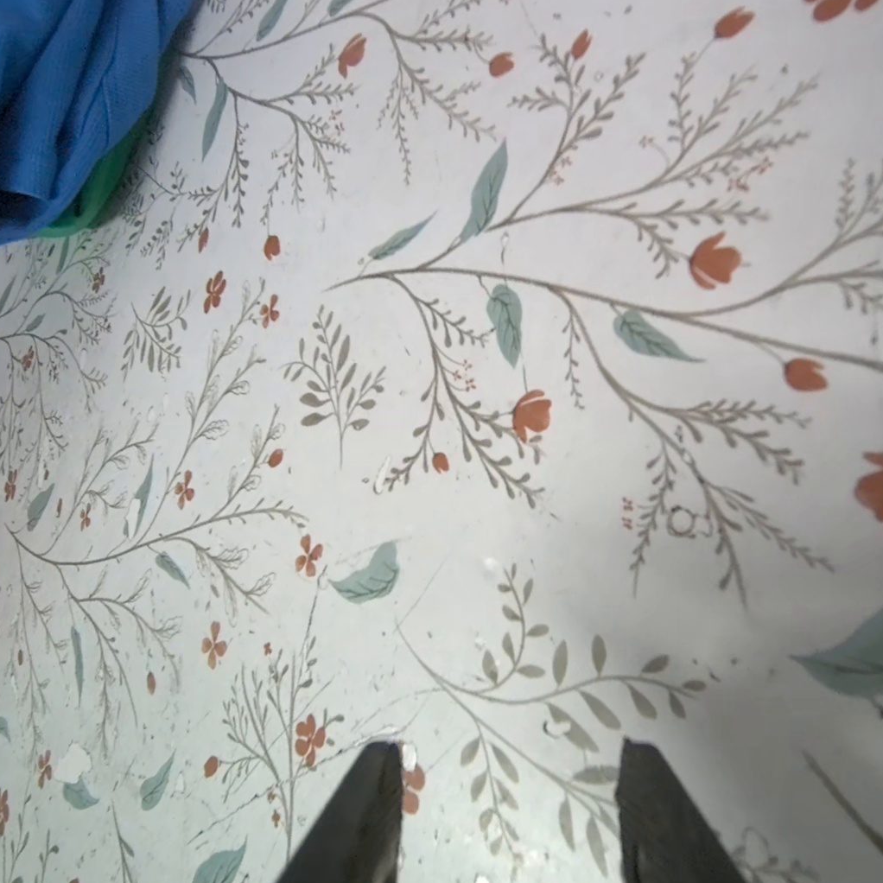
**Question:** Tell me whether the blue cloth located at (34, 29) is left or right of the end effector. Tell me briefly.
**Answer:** Should be left.

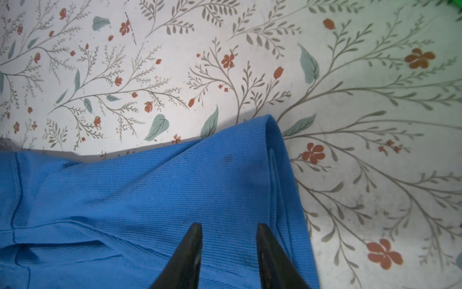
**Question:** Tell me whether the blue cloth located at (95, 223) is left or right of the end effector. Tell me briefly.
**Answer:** Should be left.

